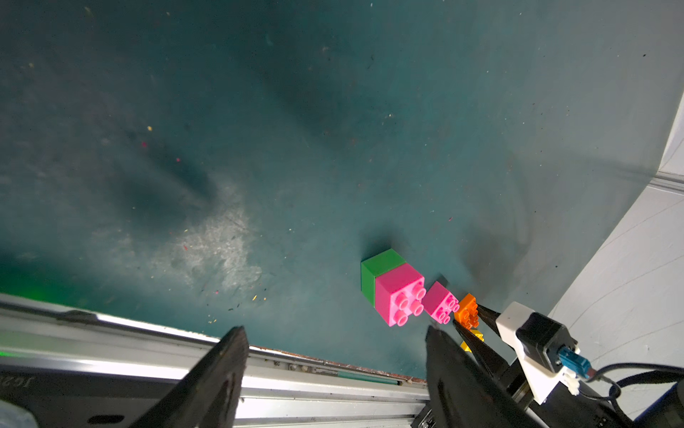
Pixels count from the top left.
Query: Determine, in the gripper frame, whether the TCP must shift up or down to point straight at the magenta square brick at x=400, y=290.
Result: down
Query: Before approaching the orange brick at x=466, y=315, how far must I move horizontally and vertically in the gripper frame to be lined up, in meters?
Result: right 0.170, then down 0.176
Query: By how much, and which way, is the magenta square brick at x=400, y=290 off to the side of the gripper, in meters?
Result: right 0.043
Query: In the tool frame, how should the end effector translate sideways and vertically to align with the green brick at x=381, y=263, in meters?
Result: right 0.034, then down 0.036
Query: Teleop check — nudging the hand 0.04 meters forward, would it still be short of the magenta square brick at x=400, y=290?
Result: Yep.
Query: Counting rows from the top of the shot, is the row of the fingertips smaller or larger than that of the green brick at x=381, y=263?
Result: Larger.
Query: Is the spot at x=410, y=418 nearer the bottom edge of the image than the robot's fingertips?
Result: Yep.
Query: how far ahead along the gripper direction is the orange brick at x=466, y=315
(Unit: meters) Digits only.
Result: 0.160
